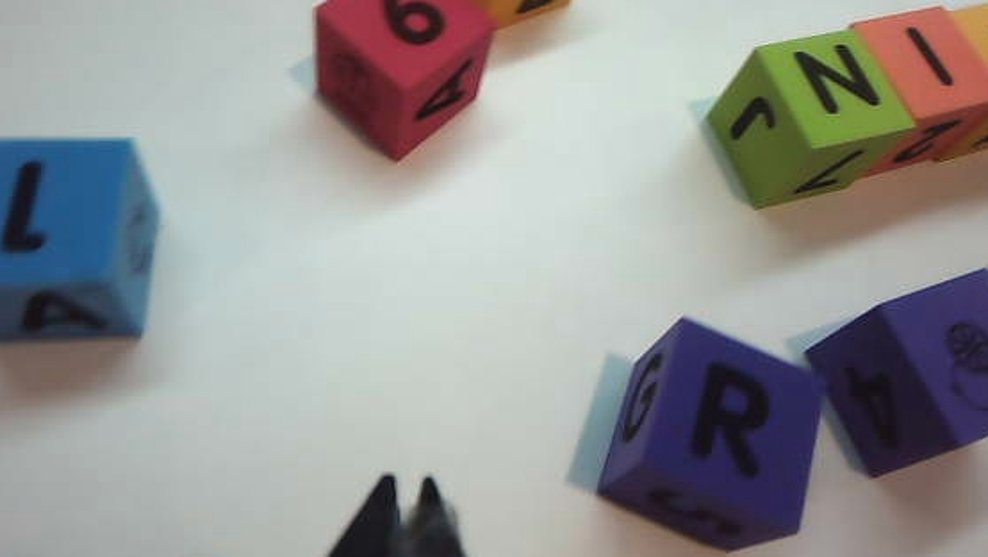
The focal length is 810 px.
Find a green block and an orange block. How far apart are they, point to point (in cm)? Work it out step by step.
Green block: at (812, 111), depth ≈ 32.0 cm
Orange block: at (946, 88), depth ≈ 33.8 cm
Difference in the image plane ≈ 6.3 cm
Depth difference = 33.8 - 32.0 = 1.8 cm
Total distance = √(difference in the image plane² + depth difference²) = √(6.3² + 1.8²) = 6.6 cm
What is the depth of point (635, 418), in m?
0.271
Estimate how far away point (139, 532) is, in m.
0.257
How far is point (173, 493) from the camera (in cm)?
26.5
